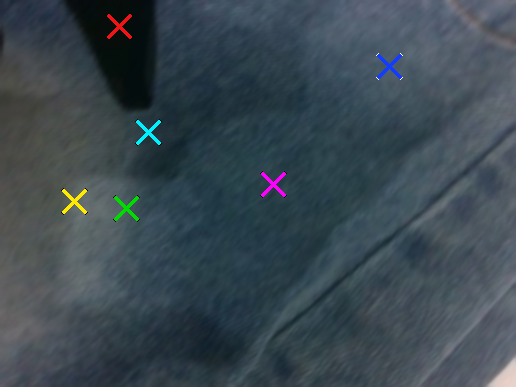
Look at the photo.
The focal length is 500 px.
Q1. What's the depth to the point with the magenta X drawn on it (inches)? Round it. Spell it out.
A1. five inches

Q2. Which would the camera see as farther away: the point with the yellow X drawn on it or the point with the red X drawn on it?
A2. the point with the yellow X drawn on it

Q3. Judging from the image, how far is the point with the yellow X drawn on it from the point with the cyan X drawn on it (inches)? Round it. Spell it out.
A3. one inch

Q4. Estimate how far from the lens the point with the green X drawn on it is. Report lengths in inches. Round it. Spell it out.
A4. five inches

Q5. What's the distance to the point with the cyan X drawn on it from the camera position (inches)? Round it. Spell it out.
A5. five inches

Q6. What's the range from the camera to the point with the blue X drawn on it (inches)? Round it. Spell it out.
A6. five inches

